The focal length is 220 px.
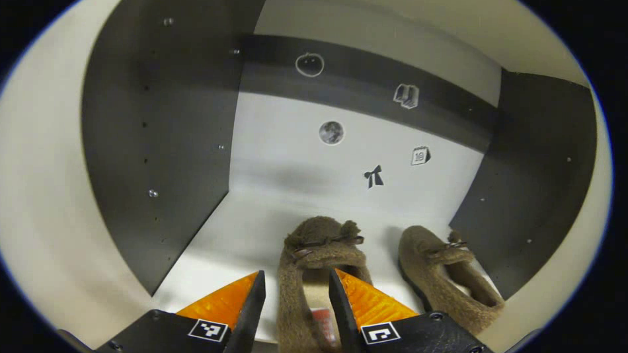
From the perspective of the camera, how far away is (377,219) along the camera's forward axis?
417mm

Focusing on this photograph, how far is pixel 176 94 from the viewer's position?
0.143 m

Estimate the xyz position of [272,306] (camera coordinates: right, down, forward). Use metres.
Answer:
(-0.045, 0.162, 0.188)

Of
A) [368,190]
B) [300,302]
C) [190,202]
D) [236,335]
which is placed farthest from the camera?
[368,190]

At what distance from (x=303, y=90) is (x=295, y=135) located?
88 mm

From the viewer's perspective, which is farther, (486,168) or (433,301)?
(486,168)

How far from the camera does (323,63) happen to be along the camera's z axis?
28.0cm

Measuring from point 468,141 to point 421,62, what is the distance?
202mm

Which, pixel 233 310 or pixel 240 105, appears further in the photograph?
pixel 240 105

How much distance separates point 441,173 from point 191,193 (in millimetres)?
440

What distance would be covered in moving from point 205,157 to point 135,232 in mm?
154

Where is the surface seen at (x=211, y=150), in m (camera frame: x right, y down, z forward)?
(-0.142, -0.042, 0.266)

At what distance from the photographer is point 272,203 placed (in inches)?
15.76

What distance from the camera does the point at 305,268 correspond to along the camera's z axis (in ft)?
0.562

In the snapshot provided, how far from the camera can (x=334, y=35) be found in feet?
0.828

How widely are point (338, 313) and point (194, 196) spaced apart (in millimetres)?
231

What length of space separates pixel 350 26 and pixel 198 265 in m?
0.435

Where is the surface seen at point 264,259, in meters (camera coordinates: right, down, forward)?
(-0.065, 0.126, 0.256)

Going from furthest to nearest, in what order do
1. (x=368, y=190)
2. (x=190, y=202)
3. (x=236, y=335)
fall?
(x=368, y=190) → (x=190, y=202) → (x=236, y=335)

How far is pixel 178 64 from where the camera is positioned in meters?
0.125

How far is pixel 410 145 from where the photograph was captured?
1.146 ft

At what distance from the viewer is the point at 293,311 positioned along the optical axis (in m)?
0.135

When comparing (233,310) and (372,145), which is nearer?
(233,310)
